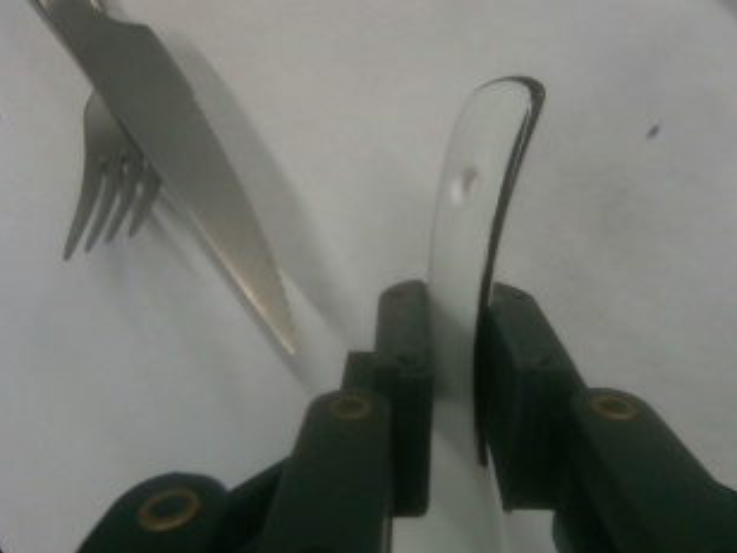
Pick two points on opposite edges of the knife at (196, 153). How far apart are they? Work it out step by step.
Real size ≈ 1.8 cm
Endpoints: (160, 179), (217, 139)
Size in pixels = √((217 − 160)² + (179 − 139)²) = 70 px
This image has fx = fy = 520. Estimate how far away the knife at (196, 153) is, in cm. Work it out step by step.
Depth = focal length × real size / size in pixels = 520 × 1.8 / 70 = 13.4 cm
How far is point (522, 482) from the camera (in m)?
0.067
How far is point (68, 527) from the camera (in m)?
0.135
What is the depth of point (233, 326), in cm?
14.0
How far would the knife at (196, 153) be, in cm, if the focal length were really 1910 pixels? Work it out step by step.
Depth = focal length × real size / size in pixels = 1910 × 1.8 / 70 = 49.1 cm
